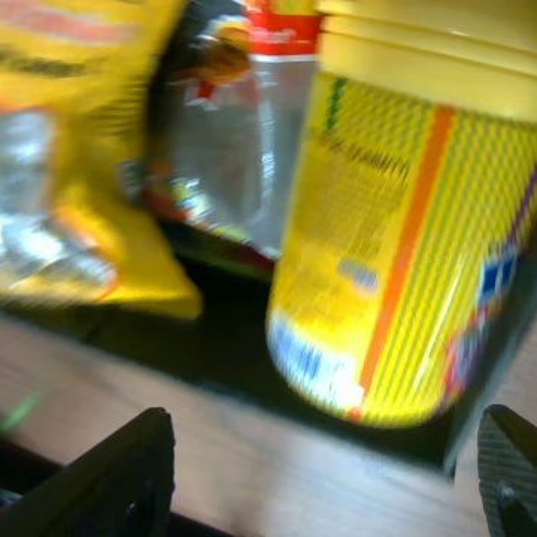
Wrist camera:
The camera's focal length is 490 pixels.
Question: How far does the TCP still need to travel forward to reach the level of the container at (x=452, y=79) (millimetres)?
Answer: ~16 millimeters

Question: sideways move needed to align with the container at (x=452, y=79) (millimetres)?
Answer: right 22 millimeters

Question: Is moving up or moving down in the wrist cam view what aims the gripper at the container at (x=452, y=79)?
Answer: up

